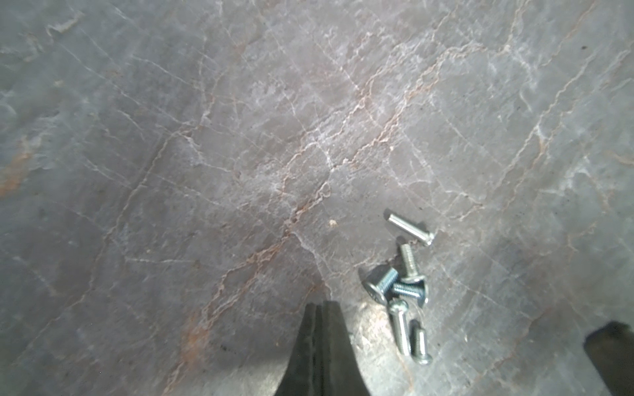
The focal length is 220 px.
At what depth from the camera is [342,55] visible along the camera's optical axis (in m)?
0.109

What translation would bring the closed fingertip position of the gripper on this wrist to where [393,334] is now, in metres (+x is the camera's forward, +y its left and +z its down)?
(0.010, -0.035, 0.013)

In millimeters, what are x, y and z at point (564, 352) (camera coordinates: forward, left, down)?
(115, -128, 79)

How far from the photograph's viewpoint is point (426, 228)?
0.110 metres

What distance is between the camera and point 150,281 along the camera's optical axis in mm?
95

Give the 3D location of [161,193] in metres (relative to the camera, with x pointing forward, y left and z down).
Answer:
(0.097, 0.069, 0.001)

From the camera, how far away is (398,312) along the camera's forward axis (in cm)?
10.5

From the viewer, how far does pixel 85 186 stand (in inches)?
3.69

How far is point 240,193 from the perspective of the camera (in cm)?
10.1

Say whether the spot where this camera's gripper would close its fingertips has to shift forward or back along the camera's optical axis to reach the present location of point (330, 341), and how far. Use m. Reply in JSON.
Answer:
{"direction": "back", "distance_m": 0.024}

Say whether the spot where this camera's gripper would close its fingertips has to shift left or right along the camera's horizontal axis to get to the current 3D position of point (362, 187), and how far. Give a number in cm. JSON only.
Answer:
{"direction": "right", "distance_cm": 2.0}

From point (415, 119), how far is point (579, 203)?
0.102 metres

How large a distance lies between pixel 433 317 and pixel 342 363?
68 mm

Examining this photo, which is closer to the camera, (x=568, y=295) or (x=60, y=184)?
(x=60, y=184)

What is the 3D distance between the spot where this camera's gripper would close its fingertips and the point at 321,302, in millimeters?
8

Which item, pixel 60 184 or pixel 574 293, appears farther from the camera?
pixel 574 293

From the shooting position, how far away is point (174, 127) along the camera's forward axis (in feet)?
0.324

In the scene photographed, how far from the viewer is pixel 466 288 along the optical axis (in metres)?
0.111

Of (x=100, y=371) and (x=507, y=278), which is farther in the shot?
(x=507, y=278)

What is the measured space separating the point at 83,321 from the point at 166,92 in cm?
9.7

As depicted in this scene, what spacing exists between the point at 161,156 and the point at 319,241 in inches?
3.10

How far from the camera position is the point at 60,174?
0.305 ft

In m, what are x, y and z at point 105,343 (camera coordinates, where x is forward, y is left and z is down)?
(0.092, 0.089, 0.059)

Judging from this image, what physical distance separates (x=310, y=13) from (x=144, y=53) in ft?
0.256

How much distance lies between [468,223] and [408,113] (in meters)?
0.061
